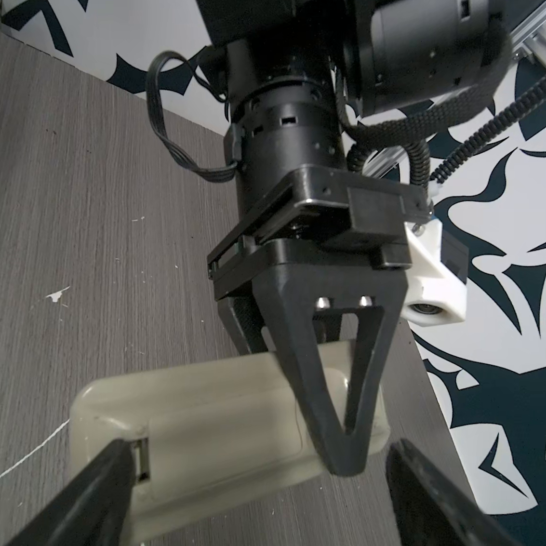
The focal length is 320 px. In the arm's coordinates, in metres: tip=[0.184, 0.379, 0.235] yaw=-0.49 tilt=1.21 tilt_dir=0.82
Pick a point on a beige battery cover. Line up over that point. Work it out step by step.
Beige battery cover: pixel (210, 420)
Going straight down, the gripper lands at: (225, 466)
Gap right in the image ≈ -0.008 m
Gap up in the image ≈ 0.011 m
Image right, in the arm's axes = (cos(yaw), sin(yaw)) = (cos(-0.49), sin(-0.49)) = (0.882, -0.471)
Image up, in the arm's axes = (-sin(yaw), cos(yaw)) = (0.471, 0.882)
Move = gap right * image right + gap up * image up = -0.008 * (0.882, -0.471) + 0.011 * (0.471, 0.882) = (-0.002, 0.013) m
Goal = tip + move = (0.184, 0.379) + (-0.002, 0.013) = (0.182, 0.392) m
Distance to move = sqrt((-0.002)^2 + 0.013^2) = 0.013 m
Lined up before the move (within 0.02 m)? 0.013 < 0.02, so yes
